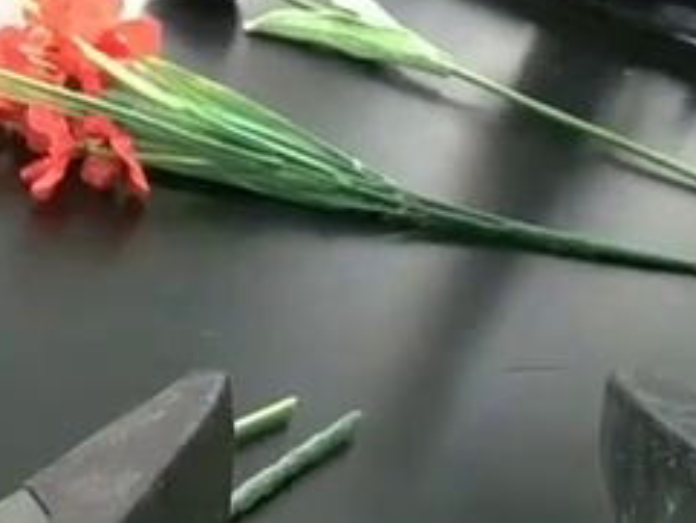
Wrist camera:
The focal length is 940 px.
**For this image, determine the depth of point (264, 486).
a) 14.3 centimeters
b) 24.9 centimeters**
b) 24.9 centimeters

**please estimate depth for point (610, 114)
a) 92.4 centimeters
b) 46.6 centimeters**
b) 46.6 centimeters

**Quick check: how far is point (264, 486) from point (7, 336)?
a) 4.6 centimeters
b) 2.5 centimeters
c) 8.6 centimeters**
c) 8.6 centimeters

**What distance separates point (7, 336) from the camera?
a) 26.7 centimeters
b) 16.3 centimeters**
a) 26.7 centimeters

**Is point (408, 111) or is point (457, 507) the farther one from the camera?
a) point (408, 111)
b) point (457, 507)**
a) point (408, 111)

